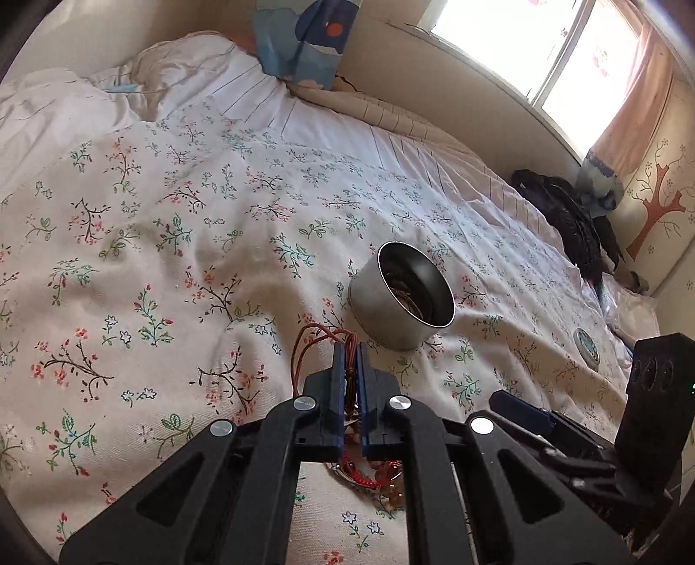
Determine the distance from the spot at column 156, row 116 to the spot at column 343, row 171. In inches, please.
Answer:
14
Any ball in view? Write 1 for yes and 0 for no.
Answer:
0
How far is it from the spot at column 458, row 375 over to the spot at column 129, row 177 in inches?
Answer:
16
